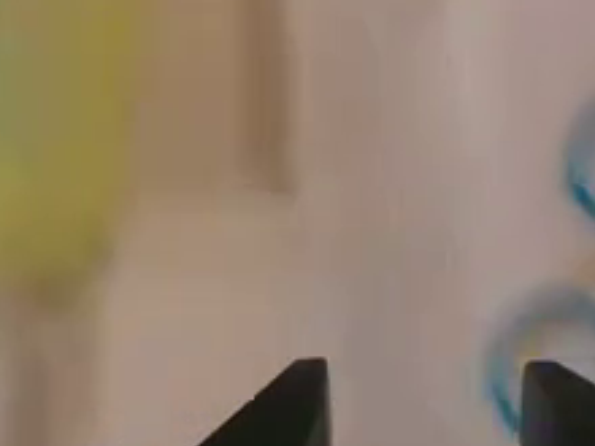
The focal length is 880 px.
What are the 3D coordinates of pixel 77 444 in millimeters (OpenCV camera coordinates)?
(-46, 46, 184)

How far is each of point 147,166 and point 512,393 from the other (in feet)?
0.311

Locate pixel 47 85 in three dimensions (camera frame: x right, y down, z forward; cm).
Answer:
(-4.5, -2.5, 16.2)

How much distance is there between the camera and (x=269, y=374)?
0.591ft

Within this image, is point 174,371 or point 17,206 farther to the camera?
point 174,371

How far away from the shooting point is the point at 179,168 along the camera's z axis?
7.87 inches

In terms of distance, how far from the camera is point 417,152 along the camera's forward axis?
0.619ft

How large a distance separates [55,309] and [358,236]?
0.225 feet

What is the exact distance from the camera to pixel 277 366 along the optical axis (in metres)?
0.180

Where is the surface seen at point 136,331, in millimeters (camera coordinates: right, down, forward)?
(-34, 23, 189)

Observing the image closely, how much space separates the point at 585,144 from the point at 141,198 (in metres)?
0.097

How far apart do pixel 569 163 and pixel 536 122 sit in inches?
0.45

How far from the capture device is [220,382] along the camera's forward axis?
18.2cm

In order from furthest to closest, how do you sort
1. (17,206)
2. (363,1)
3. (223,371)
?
(363,1), (223,371), (17,206)

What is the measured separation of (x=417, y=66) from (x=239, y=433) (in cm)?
12.9

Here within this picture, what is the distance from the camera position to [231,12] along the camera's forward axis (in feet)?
0.691

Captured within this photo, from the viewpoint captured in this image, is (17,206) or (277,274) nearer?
(17,206)

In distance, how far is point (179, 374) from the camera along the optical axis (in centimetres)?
18.4

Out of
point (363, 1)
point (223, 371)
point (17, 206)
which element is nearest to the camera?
point (17, 206)

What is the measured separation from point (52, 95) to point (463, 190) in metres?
0.084

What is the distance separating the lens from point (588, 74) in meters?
0.186

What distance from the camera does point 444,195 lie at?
184 millimetres
